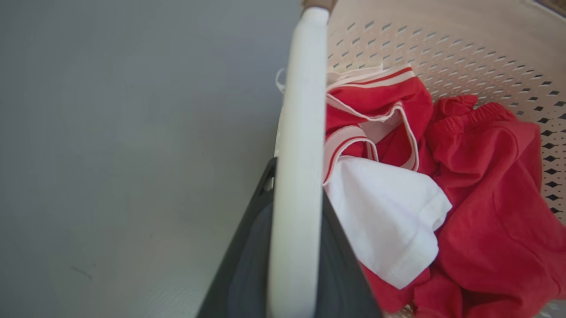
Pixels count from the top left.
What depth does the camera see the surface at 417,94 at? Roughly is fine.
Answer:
16 cm.
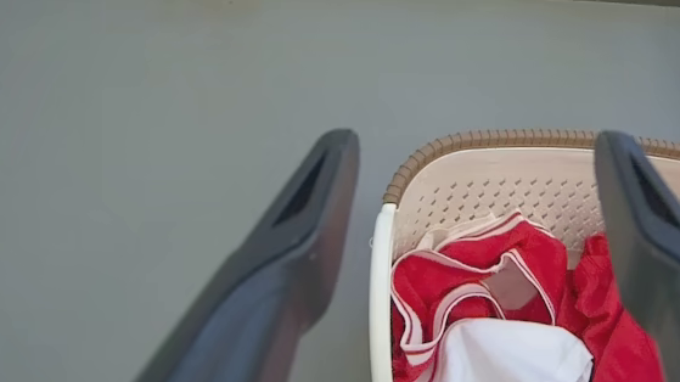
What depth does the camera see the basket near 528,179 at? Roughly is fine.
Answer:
40 cm.
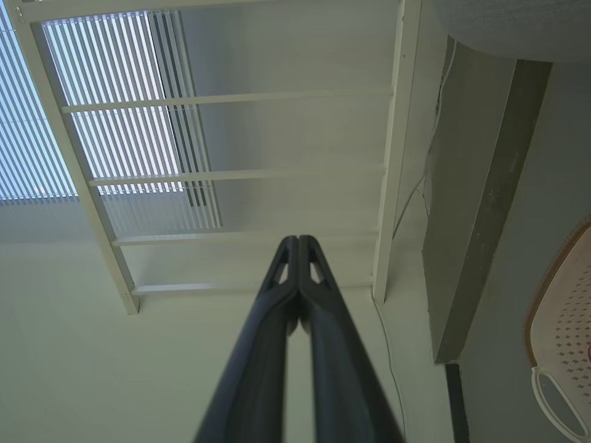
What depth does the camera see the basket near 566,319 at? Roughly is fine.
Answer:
45 cm.
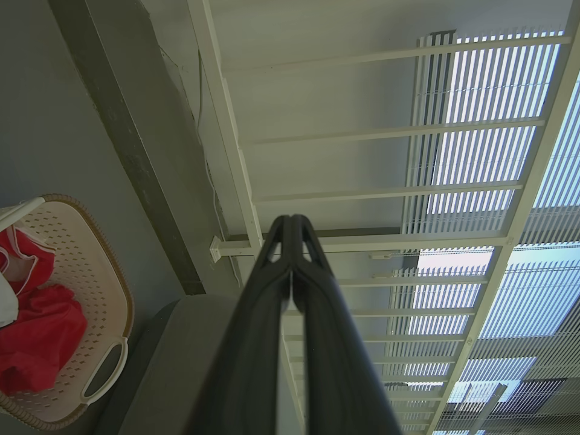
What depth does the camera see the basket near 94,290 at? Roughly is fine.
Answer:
50 cm.
